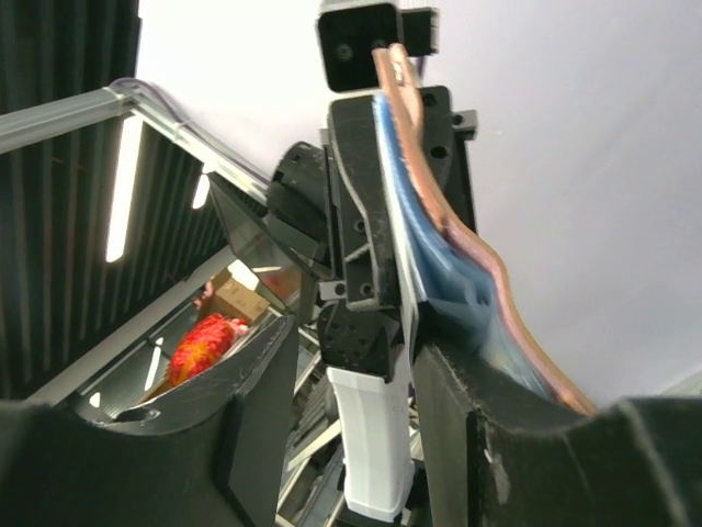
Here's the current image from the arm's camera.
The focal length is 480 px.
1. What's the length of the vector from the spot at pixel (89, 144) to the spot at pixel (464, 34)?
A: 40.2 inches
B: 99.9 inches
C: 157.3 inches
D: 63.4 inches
B
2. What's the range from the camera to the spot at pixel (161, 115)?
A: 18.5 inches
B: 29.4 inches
B
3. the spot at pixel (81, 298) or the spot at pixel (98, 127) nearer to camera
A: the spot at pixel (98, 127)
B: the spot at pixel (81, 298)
A
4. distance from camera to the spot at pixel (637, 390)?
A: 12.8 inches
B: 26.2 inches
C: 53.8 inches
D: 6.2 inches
B
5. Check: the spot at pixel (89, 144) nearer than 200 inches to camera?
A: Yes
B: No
A
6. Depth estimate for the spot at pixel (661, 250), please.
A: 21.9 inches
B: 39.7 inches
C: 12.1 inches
A
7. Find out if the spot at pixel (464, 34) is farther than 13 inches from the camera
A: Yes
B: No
A
